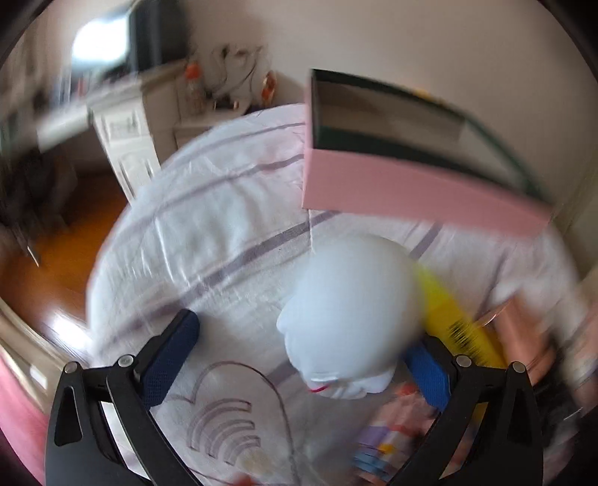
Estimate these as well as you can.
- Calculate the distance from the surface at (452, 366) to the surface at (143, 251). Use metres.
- 0.162 m
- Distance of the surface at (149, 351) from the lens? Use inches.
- 2.6 in
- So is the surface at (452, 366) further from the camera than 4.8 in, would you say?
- no
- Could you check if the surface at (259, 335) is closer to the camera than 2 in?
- no
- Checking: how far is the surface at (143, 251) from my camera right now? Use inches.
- 4.6 in
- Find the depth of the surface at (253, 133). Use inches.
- 8.4 in
